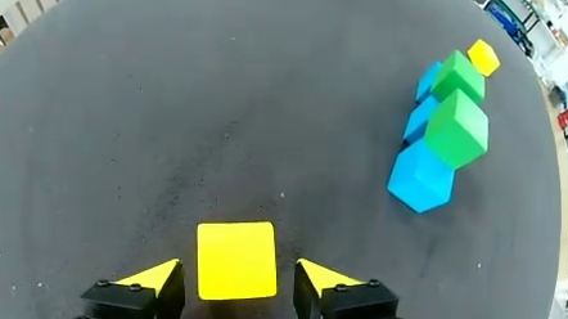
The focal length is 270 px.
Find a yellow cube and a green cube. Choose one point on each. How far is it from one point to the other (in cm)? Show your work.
Yellow cube: pixel (235, 252), depth ≈ 10.0 cm
Green cube: pixel (459, 124), depth ≈ 10.7 cm
Offset across the image ≈ 12.5 cm
Depth offset = 10.7 - 10.0 = 0.7 cm
Distance = sqrt(offset across the image^2 + depth offset^2) = sqrt(12.5^2 + 0.7^2) = 12.5 cm
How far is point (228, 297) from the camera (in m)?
0.09
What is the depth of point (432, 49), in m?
0.23
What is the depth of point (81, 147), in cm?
13.8
